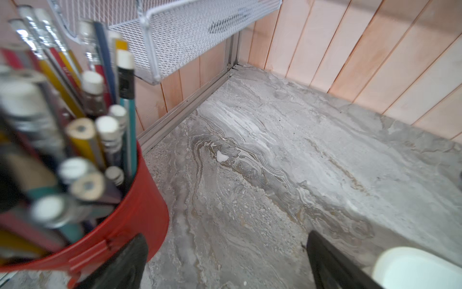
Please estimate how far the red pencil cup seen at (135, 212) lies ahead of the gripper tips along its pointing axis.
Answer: 1.7 centimeters
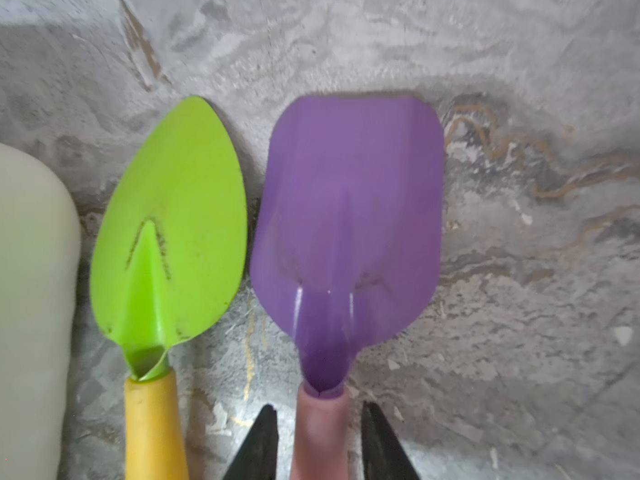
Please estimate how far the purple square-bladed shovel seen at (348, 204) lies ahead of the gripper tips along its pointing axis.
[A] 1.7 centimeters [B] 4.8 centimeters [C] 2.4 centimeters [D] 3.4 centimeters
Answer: [D] 3.4 centimeters
